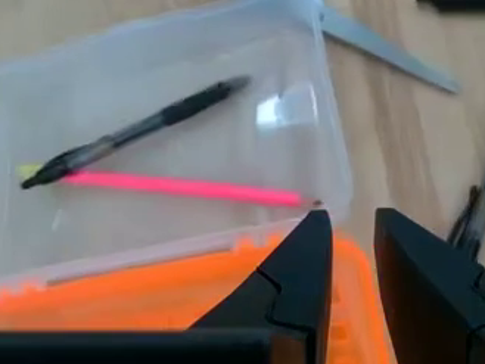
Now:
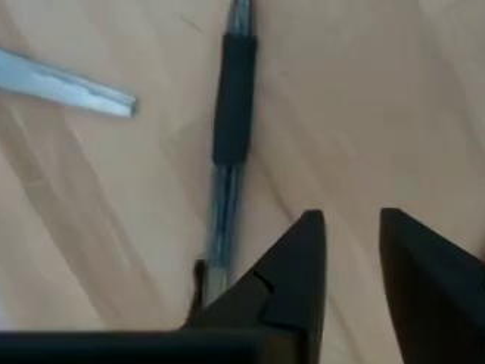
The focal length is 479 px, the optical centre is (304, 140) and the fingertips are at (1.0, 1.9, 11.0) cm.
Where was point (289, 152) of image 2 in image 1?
out of view
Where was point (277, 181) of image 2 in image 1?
out of view
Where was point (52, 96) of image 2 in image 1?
[407, 68]
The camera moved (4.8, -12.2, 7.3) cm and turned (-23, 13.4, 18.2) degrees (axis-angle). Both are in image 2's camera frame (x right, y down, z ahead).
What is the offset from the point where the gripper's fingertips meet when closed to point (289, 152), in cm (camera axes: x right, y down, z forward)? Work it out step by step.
Match in image 1: out of view, so can't triangulate
Depth ≈ 14.5 cm
Right of the camera = (x - centre x) × depth / focal length = (289 - 304) × 14.5 / 479 = -0.5 cm
Down from the camera = (y - centre y) × depth / focal length = (152 - 140) × 14.5 / 479 = 0.4 cm
Offset = (right, down, depth) - fingertips = (-0.5, 0.4, 14.5) - (1.0, 1.9, 11.0) = (-1.5, -1.5, 3.5) cm
Between the fingers? no
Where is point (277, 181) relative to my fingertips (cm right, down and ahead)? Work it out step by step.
Match in image 1: out of view, so can't triangulate
Depth ≈ 14.6 cm
Right of the camera = (x - centre x) × depth / focal length = (277 - 304) × 14.6 / 479 = -0.8 cm
Down from the camera = (y - centre y) × depth / focal length = (181 - 140) × 14.6 / 479 = 1.2 cm
Offset = (right, down, depth) - fingertips = (-0.8, 1.2, 14.6) - (1.0, 1.9, 11.0) = (-1.8, -0.7, 3.6) cm
Between the fingers? no
